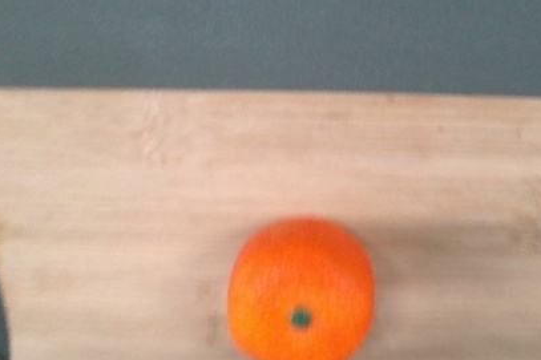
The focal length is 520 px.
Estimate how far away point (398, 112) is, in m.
0.23
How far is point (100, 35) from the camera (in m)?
0.24
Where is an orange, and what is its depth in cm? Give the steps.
Position in the image: (301, 295)
Edge pixels: (227, 297), (375, 297)
Size in pixels = 375 - 227 = 148 px
Real size ≈ 6.2 cm
Depth = focal length × real size / size in pixels = 520 × 6.2 / 148 = 21.8 cm
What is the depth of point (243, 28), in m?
0.24
